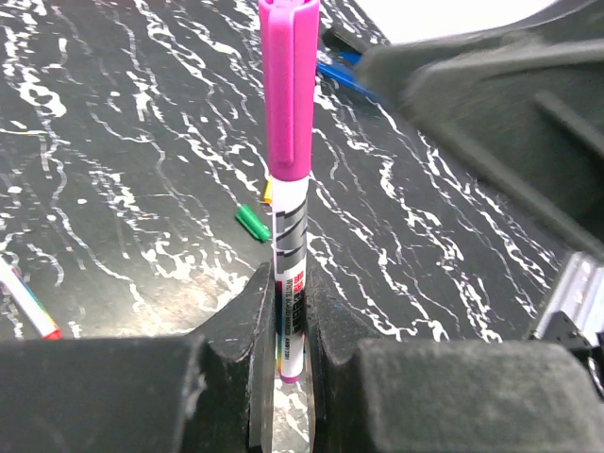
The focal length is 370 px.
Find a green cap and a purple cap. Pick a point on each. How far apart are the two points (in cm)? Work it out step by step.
Green cap: pixel (257, 228), depth ≈ 36.4 cm
Purple cap: pixel (288, 21), depth ≈ 7.0 cm
Offset across the image ≈ 5.3 cm
Depth offset = 36.4 - 7.0 = 29.4 cm
Straight-line distance = √(offset across the image² + depth offset²) = √(5.3² + 29.4²) = 29.9 cm
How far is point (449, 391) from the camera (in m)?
0.031
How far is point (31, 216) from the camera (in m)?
0.293
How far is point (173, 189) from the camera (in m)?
0.354
